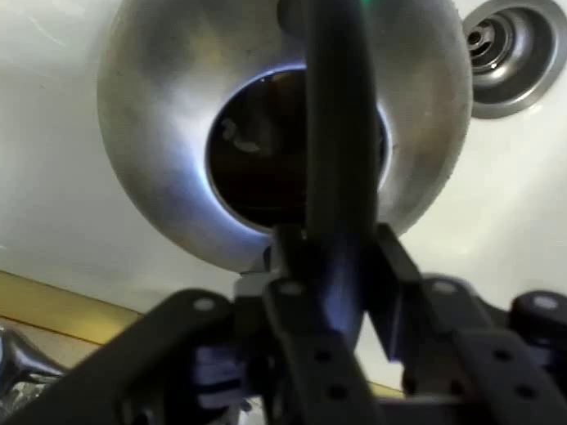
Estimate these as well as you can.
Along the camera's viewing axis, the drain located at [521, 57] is 54 cm out.
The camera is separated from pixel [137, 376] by 10 cm.
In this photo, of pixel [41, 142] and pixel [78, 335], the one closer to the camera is pixel [78, 335].
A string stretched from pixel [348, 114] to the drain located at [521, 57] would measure 44 cm.
